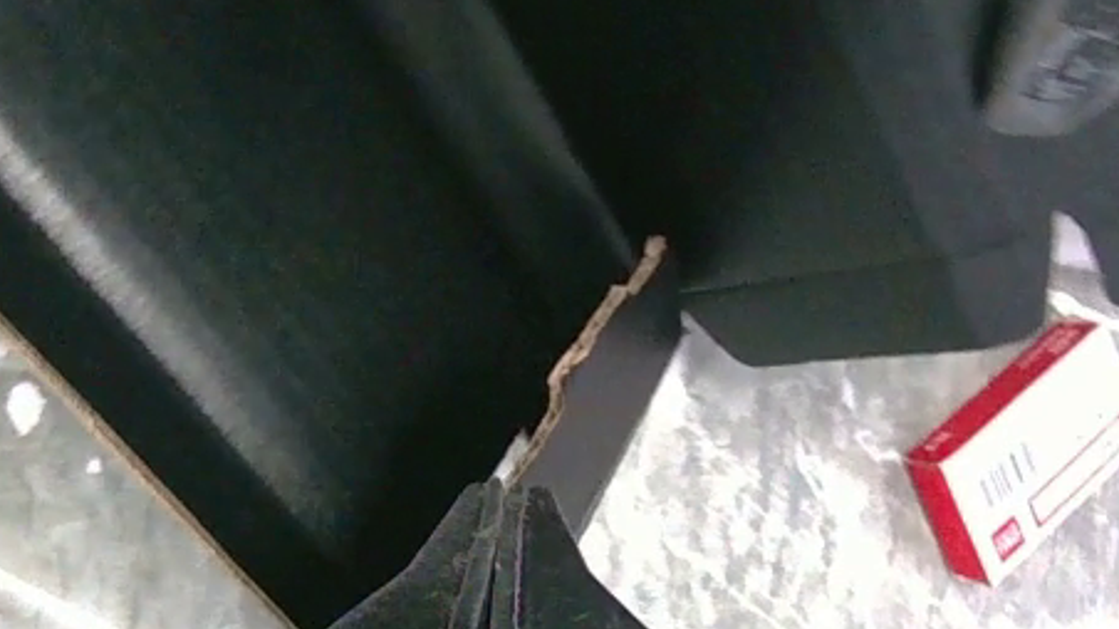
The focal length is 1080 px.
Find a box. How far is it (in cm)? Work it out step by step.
Position in the image: (1008, 466)
Edges: (978, 394), (1078, 504)
Apparent size = sqrt((1078 - 978)**2 + (504 - 394)**2) = 149 px
Physical size ~ 4.1 cm
Depth = focal length * physical size / apparent size = 1080 * 4.1 / 149 = 29.7 cm
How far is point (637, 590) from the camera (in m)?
0.242
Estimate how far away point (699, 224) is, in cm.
20.0
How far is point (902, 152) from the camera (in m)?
0.167
